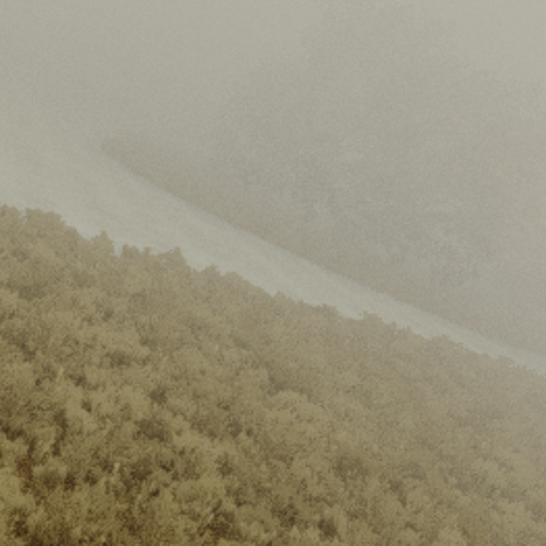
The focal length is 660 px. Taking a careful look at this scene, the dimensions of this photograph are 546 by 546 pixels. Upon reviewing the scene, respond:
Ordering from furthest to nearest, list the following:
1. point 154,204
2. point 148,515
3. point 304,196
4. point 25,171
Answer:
point 304,196 > point 154,204 > point 25,171 > point 148,515

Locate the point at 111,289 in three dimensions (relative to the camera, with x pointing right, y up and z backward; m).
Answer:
(-3.14, -0.30, -12.51)

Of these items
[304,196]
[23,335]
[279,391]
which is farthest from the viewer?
[304,196]

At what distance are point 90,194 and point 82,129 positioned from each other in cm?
2346

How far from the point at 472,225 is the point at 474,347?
1267cm

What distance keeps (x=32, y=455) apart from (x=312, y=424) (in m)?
5.56

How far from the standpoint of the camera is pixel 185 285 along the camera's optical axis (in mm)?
15824

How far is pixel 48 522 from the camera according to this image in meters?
5.77

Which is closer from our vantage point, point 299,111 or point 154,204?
point 154,204

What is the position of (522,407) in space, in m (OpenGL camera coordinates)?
(6.76, -3.66, -19.98)

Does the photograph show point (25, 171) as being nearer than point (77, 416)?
No

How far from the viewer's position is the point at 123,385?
9257 mm

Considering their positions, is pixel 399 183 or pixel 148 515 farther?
pixel 399 183

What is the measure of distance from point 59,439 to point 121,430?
0.74 metres

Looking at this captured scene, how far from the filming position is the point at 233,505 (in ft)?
24.6

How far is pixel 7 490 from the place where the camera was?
18.4ft

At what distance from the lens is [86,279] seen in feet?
39.2
